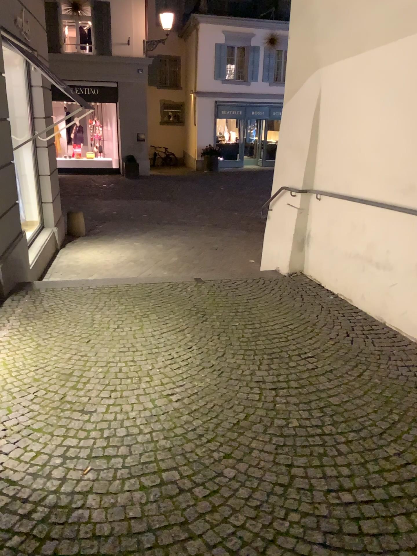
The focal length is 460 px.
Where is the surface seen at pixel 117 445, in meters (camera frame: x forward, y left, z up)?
(1.99, 0.39, -0.75)

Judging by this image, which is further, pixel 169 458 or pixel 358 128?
pixel 358 128

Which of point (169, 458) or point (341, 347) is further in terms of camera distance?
point (341, 347)

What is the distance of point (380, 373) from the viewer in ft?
8.81

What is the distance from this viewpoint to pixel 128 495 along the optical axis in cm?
171

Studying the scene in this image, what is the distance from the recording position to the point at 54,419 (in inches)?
85.1

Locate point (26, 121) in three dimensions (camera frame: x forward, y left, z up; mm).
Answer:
(4754, 1880, 1556)

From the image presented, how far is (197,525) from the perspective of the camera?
159 cm

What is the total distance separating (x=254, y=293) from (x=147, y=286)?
100cm

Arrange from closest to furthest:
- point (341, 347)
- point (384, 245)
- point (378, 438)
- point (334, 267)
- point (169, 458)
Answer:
point (169, 458) < point (378, 438) < point (341, 347) < point (384, 245) < point (334, 267)

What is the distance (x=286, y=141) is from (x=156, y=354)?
2.96m

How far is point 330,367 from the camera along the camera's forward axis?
2775 millimetres

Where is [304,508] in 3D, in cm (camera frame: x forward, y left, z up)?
(168, -35, -87)

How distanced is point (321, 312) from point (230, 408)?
159 centimetres

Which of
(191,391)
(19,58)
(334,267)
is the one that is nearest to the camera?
(191,391)

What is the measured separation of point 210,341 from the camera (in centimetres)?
315

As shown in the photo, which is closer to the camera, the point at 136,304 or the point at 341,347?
the point at 341,347

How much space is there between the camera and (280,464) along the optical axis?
6.25 ft

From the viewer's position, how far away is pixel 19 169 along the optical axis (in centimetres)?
464

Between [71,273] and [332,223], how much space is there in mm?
2565

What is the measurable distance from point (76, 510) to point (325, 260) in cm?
321

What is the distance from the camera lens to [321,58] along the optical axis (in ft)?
13.8

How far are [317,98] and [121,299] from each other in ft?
8.53
